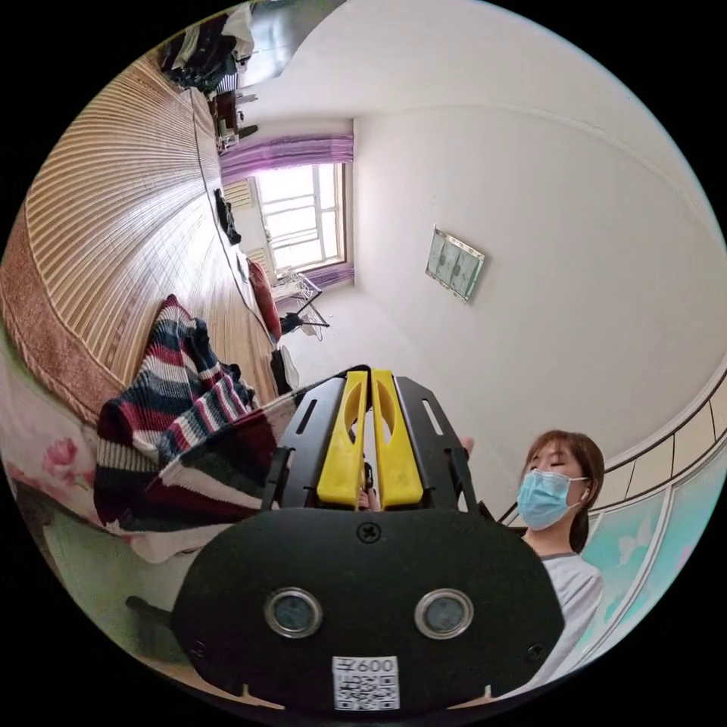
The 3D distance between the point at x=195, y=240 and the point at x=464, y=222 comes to 3.45 m.
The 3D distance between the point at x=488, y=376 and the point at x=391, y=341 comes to 2.47 m.
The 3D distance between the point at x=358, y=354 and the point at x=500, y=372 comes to 3.05 m.
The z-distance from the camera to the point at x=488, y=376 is 3.46 m.
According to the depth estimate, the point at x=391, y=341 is 5.17 m from the camera.
